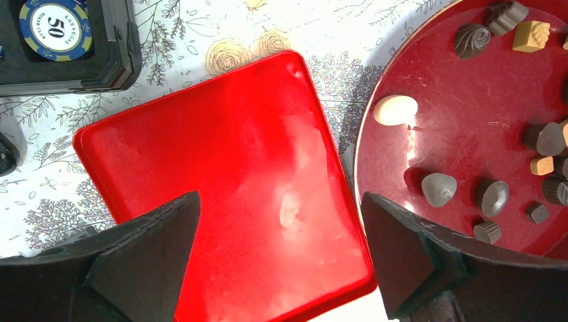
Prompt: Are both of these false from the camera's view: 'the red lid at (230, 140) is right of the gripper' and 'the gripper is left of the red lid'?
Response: Yes.

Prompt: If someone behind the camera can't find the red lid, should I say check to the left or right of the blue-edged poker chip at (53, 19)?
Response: Right.

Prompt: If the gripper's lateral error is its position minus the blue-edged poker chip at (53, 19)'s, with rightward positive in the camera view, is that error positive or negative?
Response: Positive.

